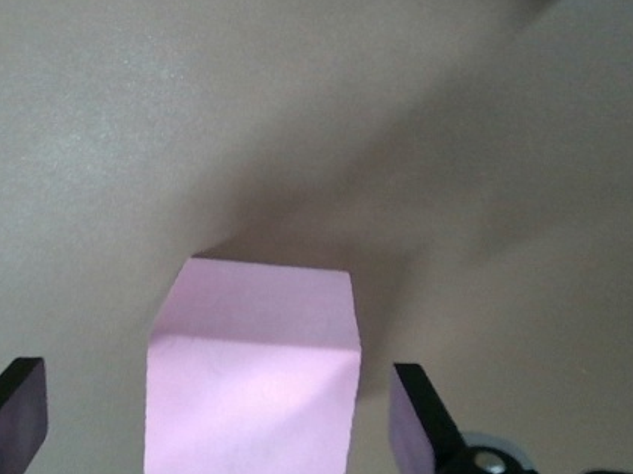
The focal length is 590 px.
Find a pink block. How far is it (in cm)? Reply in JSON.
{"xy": [256, 349], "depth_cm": 17.0}
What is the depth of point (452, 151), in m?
0.212
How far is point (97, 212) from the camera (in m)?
0.227
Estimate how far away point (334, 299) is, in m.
0.200
